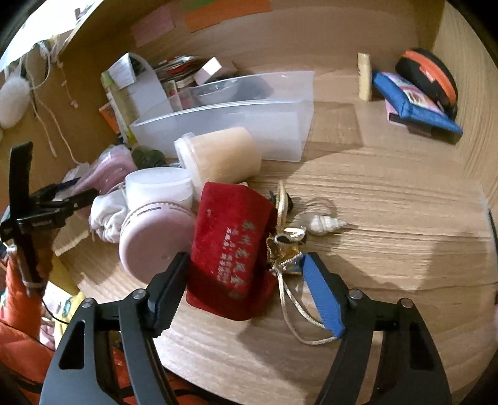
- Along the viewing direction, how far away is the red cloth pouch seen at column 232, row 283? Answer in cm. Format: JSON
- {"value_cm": 9.9}
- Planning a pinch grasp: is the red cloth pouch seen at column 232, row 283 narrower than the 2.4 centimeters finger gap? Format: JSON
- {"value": false}
